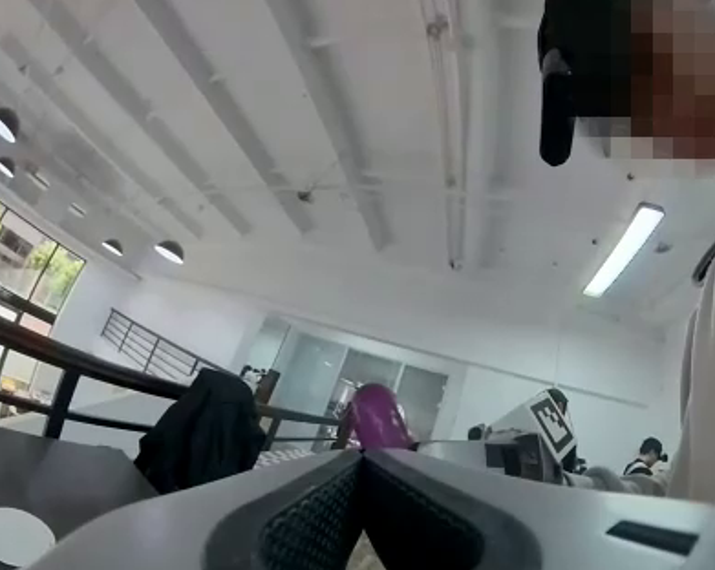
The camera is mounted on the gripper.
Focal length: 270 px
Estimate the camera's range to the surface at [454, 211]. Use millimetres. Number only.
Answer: 2759
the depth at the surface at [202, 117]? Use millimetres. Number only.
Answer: 3133
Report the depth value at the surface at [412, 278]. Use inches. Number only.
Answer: 155.2
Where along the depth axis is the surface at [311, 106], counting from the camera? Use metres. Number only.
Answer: 2.417
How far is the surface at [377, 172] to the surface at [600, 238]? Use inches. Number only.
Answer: 98.0
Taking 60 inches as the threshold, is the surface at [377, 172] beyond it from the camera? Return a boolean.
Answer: true
